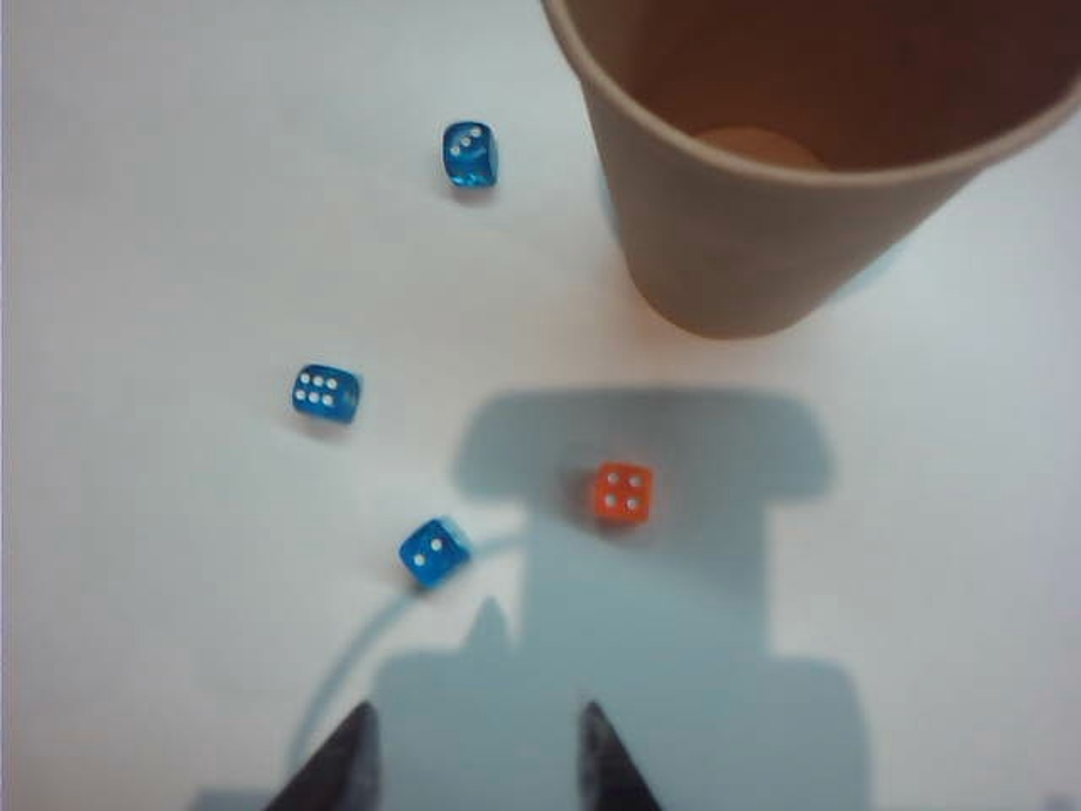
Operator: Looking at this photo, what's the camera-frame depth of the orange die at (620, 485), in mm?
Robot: About 165 millimeters.
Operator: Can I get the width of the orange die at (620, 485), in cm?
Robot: About 1.2 centimeters.
